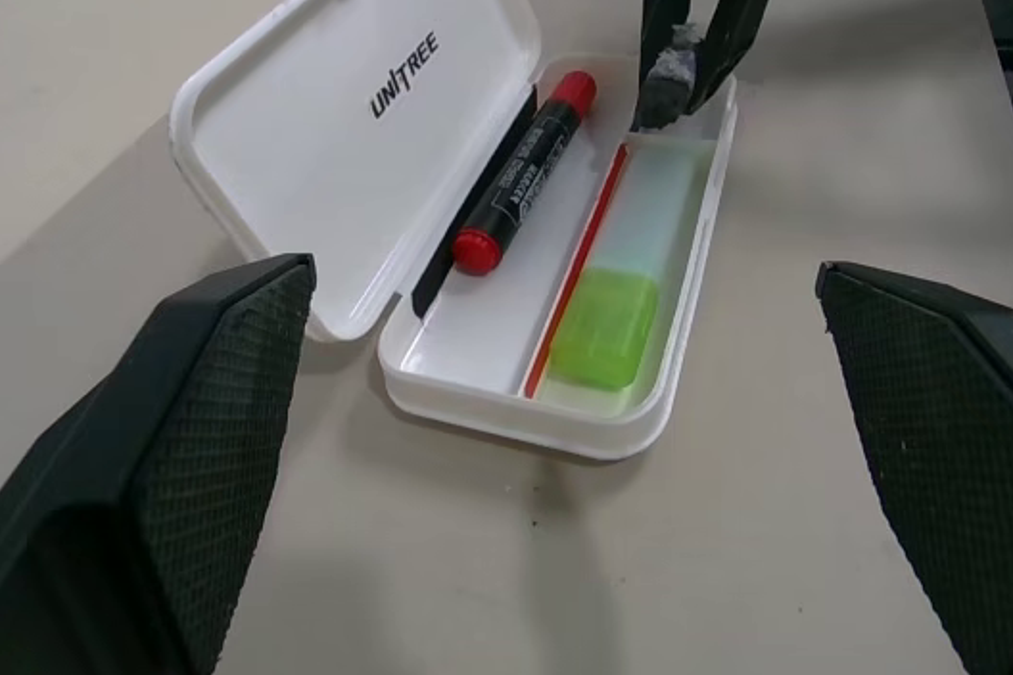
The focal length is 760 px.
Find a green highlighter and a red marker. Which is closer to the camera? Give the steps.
Green highlighter: at (605, 328), depth ≈ 22.9 cm
Red marker: at (499, 215), depth ≈ 26.3 cm
Comparison: 22.9 < 26.3
Answer: green highlighter
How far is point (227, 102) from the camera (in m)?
0.19
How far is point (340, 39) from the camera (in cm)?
22.8
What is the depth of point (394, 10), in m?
0.25
